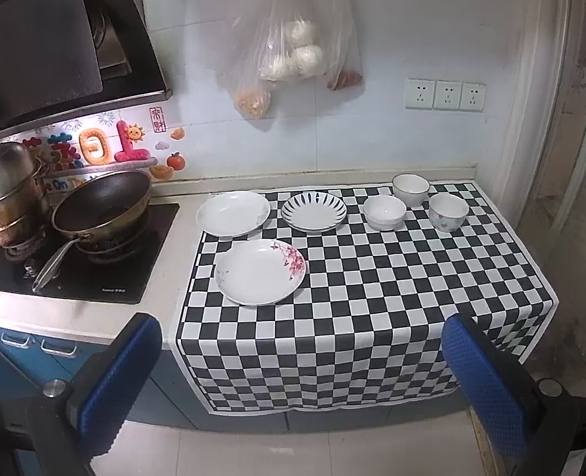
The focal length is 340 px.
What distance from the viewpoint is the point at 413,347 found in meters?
0.68

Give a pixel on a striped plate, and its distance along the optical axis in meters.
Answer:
(313, 210), 0.964 meters

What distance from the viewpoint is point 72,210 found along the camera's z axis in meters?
0.83

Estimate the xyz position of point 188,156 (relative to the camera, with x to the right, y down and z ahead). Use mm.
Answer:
(-326, -253, 1009)

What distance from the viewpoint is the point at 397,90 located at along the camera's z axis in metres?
0.88

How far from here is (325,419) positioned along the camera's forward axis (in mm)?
1012

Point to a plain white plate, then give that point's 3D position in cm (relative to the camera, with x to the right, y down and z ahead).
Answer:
(234, 213), at (-17.0, -7.0, 98.0)

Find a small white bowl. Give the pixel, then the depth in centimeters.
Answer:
(384, 210), 92.0 centimeters

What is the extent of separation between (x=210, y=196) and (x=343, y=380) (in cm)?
68.1

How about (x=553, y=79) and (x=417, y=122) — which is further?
(x=417, y=122)

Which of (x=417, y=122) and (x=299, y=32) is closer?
(x=299, y=32)

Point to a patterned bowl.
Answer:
(448, 210)

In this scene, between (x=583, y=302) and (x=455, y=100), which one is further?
(x=455, y=100)

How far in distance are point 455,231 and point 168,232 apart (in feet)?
2.64

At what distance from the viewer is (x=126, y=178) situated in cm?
91.6

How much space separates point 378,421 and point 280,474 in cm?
41.9

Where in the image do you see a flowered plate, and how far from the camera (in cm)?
(260, 272), 79.9 cm

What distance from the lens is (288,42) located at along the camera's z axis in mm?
708

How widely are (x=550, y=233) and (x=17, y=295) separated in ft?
5.19

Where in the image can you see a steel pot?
(2, 187)

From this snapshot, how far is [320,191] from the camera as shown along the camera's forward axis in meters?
1.03

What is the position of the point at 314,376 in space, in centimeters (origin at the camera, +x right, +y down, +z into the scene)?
(4.8, 31.3, 72.3)

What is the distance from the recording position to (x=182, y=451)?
3.644 ft
